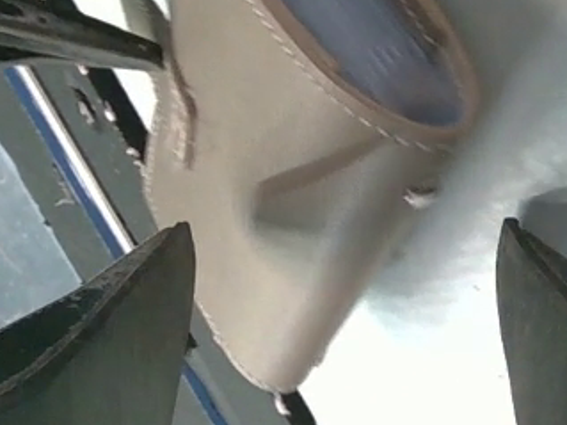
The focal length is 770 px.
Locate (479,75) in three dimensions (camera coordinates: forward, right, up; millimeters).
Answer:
(134, 35, 25)

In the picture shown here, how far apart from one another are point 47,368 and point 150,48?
0.098 m

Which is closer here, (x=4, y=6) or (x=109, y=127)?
(x=4, y=6)

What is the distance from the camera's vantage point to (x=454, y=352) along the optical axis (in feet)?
0.602

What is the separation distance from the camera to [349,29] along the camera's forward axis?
122 mm

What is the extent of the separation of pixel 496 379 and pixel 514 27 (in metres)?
0.088

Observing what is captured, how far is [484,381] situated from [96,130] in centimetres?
16.4

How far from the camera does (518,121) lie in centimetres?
13.3

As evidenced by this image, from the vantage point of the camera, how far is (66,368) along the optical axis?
8.5 centimetres

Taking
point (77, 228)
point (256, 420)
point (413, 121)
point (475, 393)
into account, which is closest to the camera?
point (413, 121)

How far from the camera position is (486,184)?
146mm

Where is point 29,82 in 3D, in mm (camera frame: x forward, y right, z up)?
(299, -96, 50)

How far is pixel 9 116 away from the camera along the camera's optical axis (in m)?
0.331

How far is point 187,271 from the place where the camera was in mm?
145

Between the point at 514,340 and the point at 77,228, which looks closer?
the point at 514,340

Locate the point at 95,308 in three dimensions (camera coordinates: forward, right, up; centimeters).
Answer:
(10.2, -2.4, -1.2)

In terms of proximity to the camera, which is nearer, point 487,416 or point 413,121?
point 413,121

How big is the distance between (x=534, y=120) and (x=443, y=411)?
0.320 feet

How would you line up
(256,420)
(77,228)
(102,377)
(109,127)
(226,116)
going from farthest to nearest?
(77,228)
(256,420)
(109,127)
(226,116)
(102,377)

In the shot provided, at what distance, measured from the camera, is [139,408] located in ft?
0.372

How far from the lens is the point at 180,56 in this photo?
15.6 centimetres

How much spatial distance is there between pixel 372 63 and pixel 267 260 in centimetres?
5.3

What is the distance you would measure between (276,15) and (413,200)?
38 millimetres
